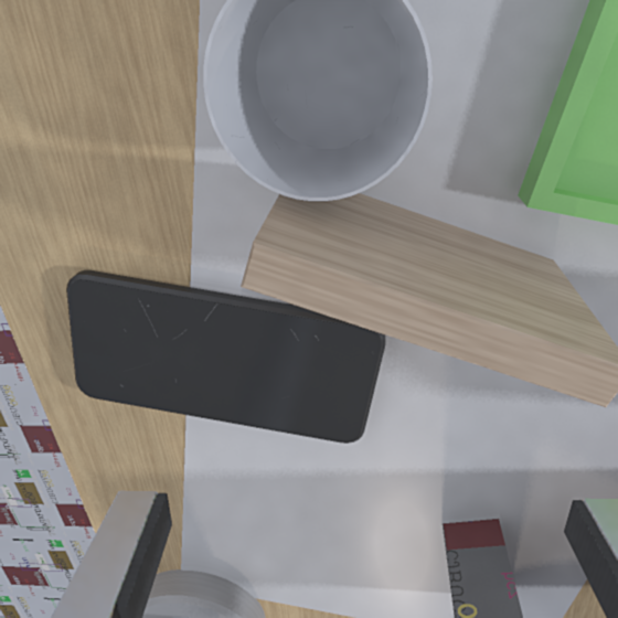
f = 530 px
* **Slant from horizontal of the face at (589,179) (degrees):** 0
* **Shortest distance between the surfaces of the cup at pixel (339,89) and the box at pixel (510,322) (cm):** 0.5
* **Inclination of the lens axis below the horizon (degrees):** 61
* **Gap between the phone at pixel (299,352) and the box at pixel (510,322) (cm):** 3.7
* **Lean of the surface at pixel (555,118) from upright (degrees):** 1
